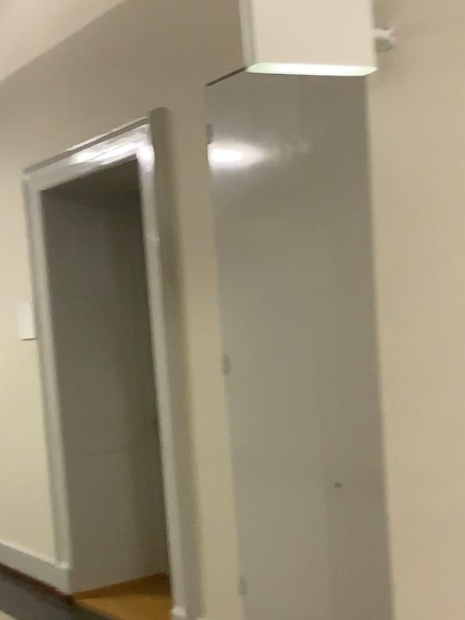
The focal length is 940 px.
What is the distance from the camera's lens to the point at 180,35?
4160 millimetres

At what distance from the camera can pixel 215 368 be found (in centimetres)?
410

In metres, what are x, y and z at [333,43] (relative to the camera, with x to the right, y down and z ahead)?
(0.24, -0.65, 2.37)

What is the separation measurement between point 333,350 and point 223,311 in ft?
2.41

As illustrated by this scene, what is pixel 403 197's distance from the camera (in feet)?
8.39

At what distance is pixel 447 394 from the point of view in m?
2.46

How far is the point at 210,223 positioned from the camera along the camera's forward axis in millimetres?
4053

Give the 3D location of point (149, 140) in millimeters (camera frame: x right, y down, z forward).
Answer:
(-386, -779, 4373)

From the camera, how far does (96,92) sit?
4788mm

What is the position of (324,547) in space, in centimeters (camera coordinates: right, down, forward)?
(35, 91, 355)

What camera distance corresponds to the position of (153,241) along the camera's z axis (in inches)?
172

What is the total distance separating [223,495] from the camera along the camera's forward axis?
408cm

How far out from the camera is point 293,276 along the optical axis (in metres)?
3.59
